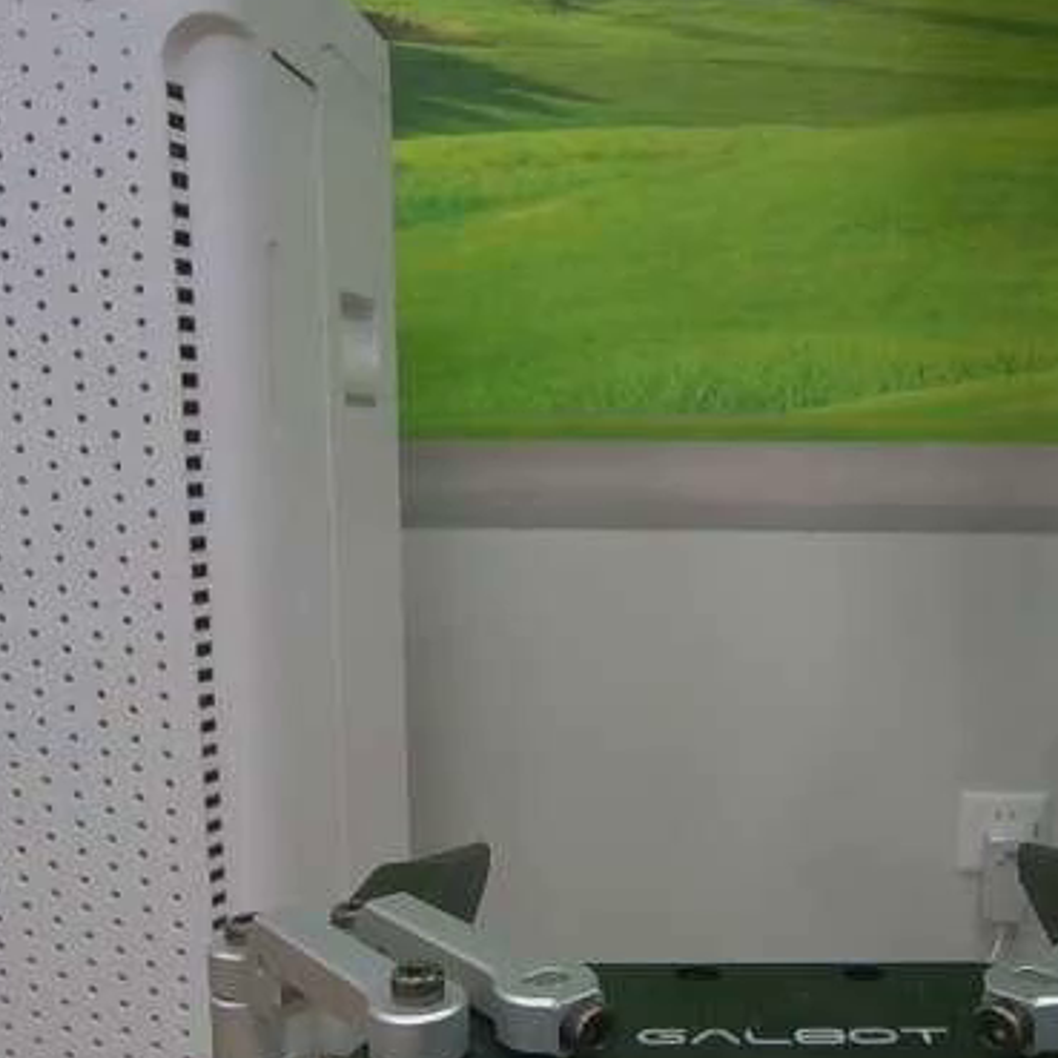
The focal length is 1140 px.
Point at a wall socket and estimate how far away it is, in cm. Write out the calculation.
Position in the image: (1016, 812)
Endpoints: (959, 831), (1042, 831)
Size in pixels = 1042 − 959 = 83 px
Real size ≈ 7.9 cm
Depth = focal length × real size ÷ size in pixels = 1140 × 7.9 ÷ 83 = 108.5 cm
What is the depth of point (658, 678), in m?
1.108
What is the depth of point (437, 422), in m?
1.078
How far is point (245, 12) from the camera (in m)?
0.562
